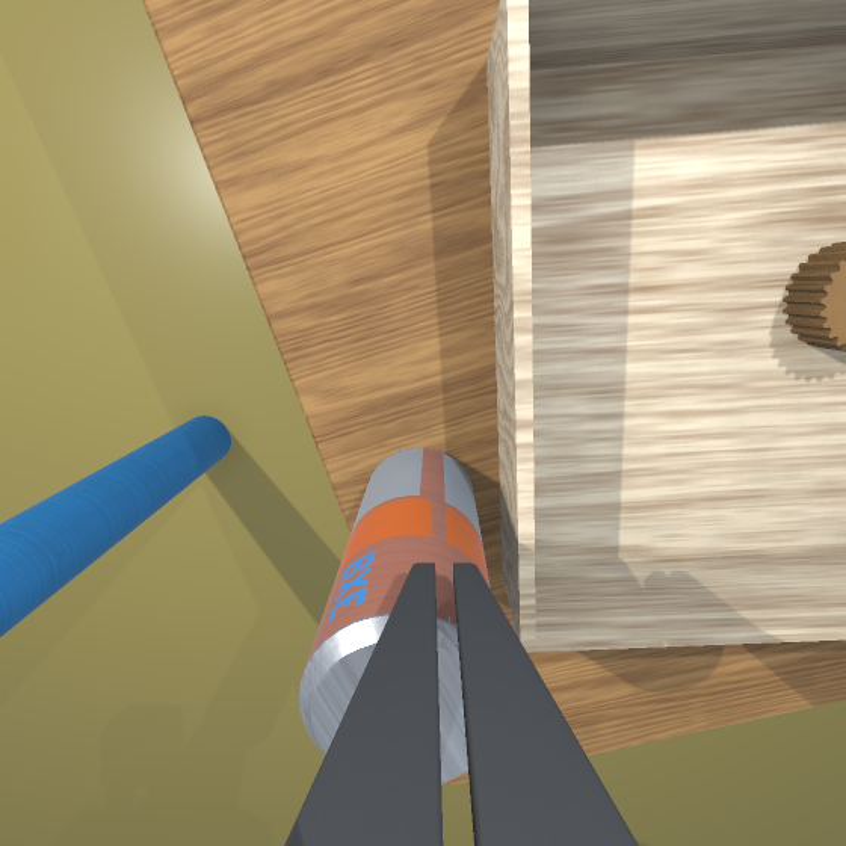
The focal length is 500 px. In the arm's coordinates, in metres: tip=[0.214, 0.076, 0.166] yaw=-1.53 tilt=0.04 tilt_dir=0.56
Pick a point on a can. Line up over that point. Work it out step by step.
Can: at (372, 577)
Spot straight below the gripper: (440, 431)
Error right in the picture ≈ -0.019 m
Error up in the picture ≈ -0.009 m
Picture right, in the arm's axes = (cos(yaw), sin(yaw)) = (cos(-1.53), sin(-1.53)) = (0.041, -0.999)
Picture up, in the arm's axes = (-sin(yaw), cos(yaw)) = (0.999, 0.041)
Move = error right × picture right + error up × picture up = -0.019 × (0.041, -0.999) + (-0.009) × (0.999, 0.041) = (-0.010, 0.019) m
New position = tip + move = (0.214, 0.076) + (-0.010, 0.019) = (0.204, 0.095) m
Length of the move = √((-0.010)² + 0.019²) = 0.021 m
Already lined up (within 0.02 m)? 0.021 ≥ 0.02, so no
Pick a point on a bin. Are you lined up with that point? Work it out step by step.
Bin: at (666, 321)
Spot straight below the gripper: (440, 431)
Error right in the picture ≈ 0.100 m
Error up in the picture ≈ 0.052 m
Picture right, in the arm's axes = (cos(yaw), sin(yaw)) = (cos(-1.53), sin(-1.53)) = (0.041, -0.999)
Picture up, in the arm's axes = (-sin(yaw), cos(yaw)) = (0.999, 0.041)
Move = error right × picture right + error up × picture up = 0.100 × (0.041, -0.999) + 0.052 × (0.999, 0.041) = (0.056, -0.098) m
New position = tip + move = (0.214, 0.076) + (0.056, -0.098) = (0.270, -0.022) m
Length of the move = √(0.056² + (-0.098)²) = 0.113 m
Lined up (within 0.02 m)? 0.113 ≥ 0.02, so no
